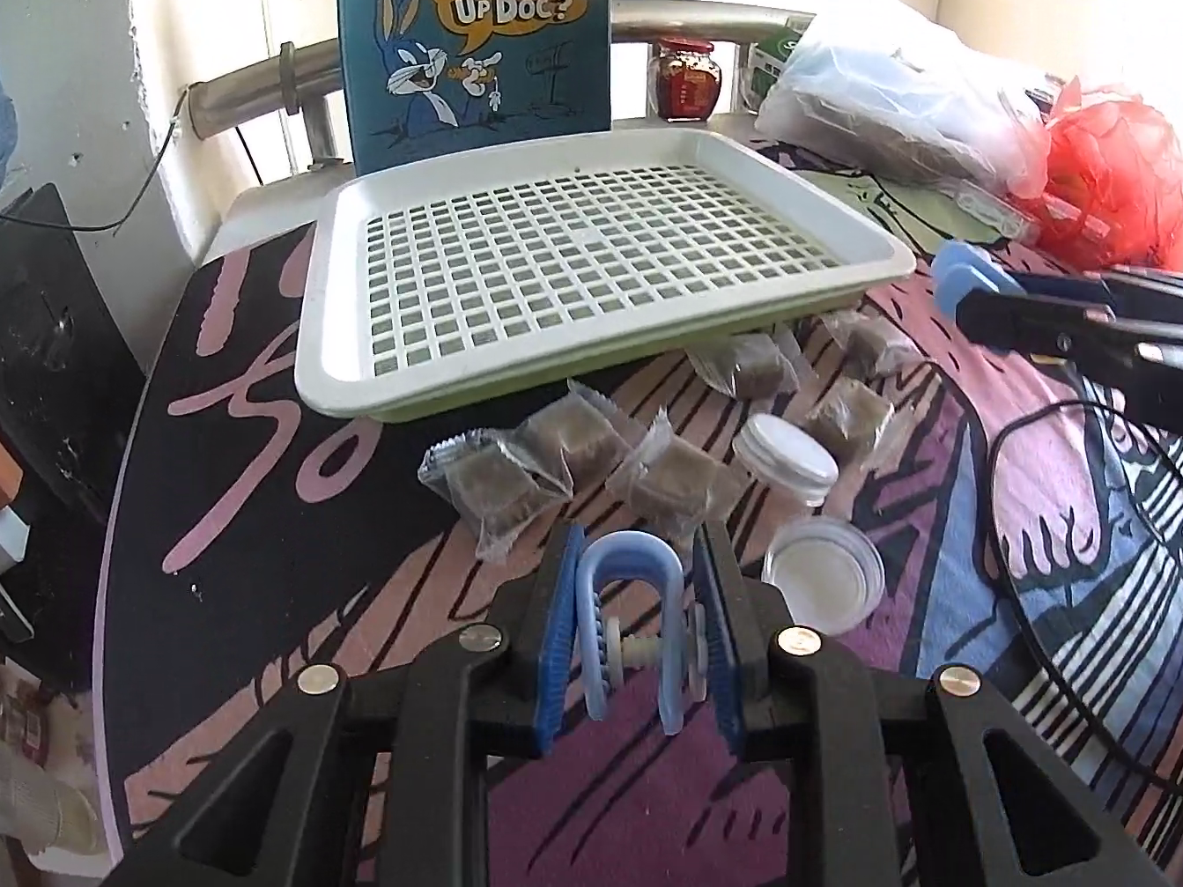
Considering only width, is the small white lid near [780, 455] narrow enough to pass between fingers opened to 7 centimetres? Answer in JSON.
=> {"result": true}
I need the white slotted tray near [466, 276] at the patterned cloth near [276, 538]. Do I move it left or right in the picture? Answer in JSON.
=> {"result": "left"}
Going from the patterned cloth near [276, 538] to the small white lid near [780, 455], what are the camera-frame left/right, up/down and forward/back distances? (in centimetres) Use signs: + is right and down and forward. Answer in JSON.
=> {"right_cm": 18.4, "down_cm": -3.4, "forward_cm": 0.6}
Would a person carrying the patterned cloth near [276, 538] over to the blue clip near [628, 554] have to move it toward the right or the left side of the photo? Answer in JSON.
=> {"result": "right"}
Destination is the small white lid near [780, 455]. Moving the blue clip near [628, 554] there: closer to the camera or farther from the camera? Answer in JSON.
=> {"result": "farther"}
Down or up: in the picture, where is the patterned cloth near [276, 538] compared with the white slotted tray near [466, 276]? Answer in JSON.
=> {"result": "down"}
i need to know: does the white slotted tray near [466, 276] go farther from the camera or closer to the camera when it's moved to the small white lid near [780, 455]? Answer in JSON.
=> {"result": "closer"}
